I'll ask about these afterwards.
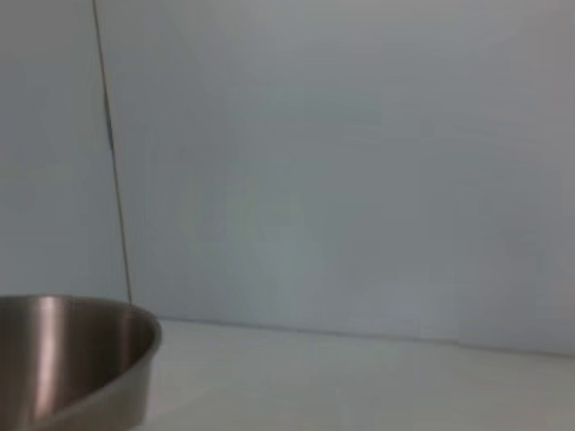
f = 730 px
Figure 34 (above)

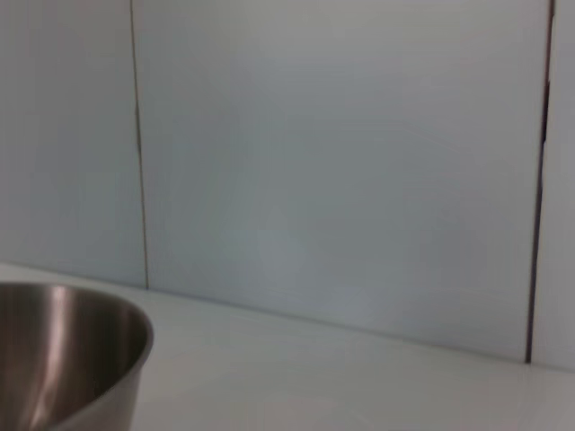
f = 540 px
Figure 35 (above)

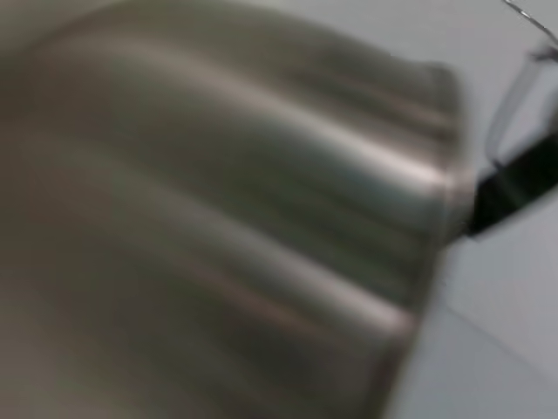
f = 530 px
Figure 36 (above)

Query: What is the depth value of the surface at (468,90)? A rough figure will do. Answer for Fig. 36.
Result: 70 cm
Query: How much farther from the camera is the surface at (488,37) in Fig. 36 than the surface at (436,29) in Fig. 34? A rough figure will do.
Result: 15 cm
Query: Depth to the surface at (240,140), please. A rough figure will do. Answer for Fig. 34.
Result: 61 cm
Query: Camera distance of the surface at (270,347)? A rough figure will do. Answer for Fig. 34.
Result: 59 cm
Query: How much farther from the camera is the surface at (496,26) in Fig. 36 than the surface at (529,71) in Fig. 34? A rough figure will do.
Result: 17 cm
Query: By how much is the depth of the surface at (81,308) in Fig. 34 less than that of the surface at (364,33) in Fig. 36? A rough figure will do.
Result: 33 cm
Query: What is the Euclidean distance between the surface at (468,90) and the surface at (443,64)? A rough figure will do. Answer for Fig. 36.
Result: 5 cm
